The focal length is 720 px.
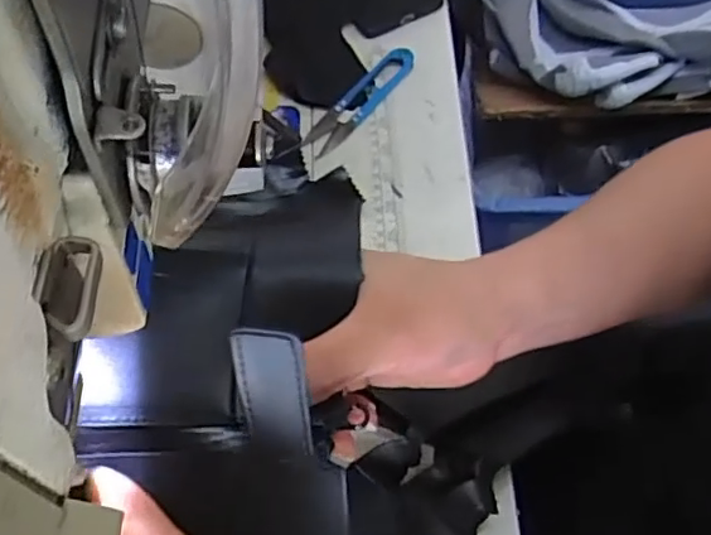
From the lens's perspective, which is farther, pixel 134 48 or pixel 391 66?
pixel 391 66

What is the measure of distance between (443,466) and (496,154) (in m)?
0.529

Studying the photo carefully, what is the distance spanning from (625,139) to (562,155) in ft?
0.222

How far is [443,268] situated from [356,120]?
0.273 metres

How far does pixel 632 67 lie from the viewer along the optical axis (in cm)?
71.9

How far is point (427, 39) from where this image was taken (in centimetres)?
58.1

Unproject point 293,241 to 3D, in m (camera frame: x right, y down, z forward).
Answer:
(-0.026, -0.011, 0.298)

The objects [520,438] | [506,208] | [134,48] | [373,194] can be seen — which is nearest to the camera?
[134,48]

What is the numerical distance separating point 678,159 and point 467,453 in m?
0.202

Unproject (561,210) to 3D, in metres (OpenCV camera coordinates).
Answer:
(0.201, -0.056, 0.698)

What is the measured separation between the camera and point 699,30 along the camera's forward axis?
71.5 centimetres

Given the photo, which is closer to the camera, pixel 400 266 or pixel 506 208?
pixel 400 266

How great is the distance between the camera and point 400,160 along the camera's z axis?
528 mm

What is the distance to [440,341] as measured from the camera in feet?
0.914

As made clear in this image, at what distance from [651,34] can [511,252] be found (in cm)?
54.3

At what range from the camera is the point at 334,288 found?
0.290 meters

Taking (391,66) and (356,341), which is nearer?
(356,341)

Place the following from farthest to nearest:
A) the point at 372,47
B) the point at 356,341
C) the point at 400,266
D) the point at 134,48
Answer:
the point at 372,47
the point at 400,266
the point at 356,341
the point at 134,48

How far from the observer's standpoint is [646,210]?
37.4 cm

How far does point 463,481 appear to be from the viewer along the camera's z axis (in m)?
0.397

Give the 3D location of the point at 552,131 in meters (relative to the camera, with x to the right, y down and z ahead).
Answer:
(0.234, -0.161, 0.850)

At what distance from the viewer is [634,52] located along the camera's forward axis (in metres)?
0.759

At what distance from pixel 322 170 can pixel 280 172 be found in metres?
0.039
